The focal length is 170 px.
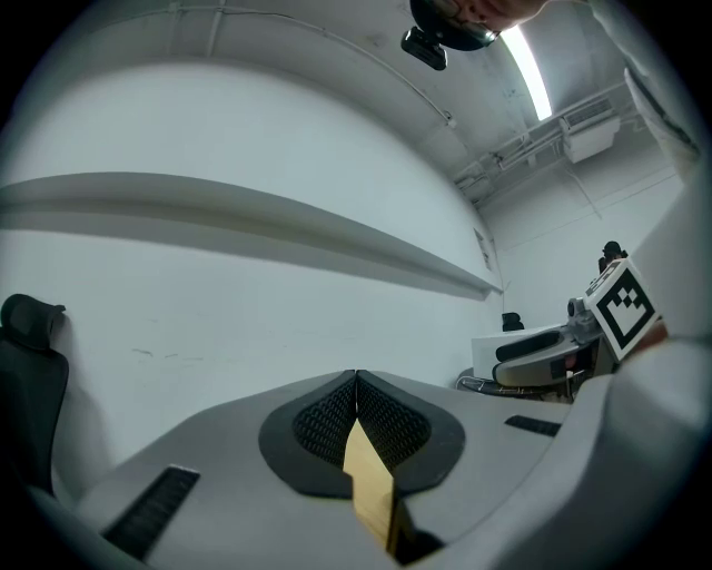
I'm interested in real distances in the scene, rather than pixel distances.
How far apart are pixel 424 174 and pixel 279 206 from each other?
1.467 m

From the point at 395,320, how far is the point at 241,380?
694mm

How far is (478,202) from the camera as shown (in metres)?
2.460

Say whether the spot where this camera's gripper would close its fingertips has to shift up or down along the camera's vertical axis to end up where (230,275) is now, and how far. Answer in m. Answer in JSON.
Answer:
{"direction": "up", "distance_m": 0.087}

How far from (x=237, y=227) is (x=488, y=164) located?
2.988m

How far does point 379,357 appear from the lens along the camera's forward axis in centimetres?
71.3

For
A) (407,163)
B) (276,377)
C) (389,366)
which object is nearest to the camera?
(276,377)

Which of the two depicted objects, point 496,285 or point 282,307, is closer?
point 282,307

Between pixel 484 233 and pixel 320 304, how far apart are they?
9.263 feet

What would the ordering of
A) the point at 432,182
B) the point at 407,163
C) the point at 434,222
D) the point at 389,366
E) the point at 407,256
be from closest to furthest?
1. the point at 389,366
2. the point at 407,256
3. the point at 434,222
4. the point at 407,163
5. the point at 432,182

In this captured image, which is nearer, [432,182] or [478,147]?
[432,182]

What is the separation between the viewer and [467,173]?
6.297 ft

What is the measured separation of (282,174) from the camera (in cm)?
49.7

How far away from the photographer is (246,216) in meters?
0.533

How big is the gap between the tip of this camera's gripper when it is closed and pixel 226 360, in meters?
0.529

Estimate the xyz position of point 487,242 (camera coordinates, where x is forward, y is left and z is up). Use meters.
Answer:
(2.181, -2.032, 0.677)

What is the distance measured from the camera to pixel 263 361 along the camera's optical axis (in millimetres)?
467

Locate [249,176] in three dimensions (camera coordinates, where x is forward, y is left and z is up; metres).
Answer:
(0.426, 0.341, 0.349)

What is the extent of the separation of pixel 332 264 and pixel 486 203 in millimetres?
3293

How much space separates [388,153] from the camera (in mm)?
1068

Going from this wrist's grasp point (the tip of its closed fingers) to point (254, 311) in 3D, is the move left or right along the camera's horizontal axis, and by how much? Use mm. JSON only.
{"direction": "left", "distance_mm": 342}

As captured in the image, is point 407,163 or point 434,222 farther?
point 407,163

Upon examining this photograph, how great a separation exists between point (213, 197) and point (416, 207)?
1055mm

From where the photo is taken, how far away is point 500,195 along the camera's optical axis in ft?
7.237

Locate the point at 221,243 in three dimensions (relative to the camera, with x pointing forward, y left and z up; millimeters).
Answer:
(479, 465, 146)

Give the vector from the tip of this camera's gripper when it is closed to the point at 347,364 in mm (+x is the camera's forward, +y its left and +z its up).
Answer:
(512, 44, -257)

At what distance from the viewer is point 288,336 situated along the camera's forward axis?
534mm
